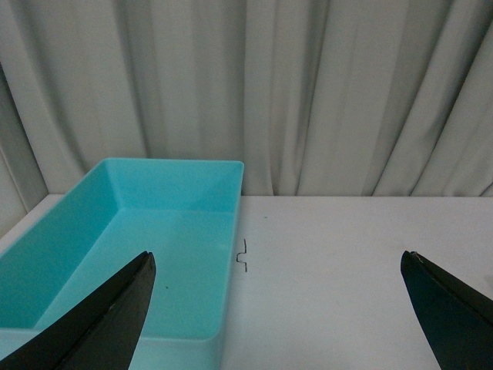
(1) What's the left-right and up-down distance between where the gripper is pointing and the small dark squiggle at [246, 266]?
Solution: Left: 0.9 centimetres, down: 25.4 centimetres.
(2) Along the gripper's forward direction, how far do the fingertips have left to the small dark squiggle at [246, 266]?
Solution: 25.8 centimetres.
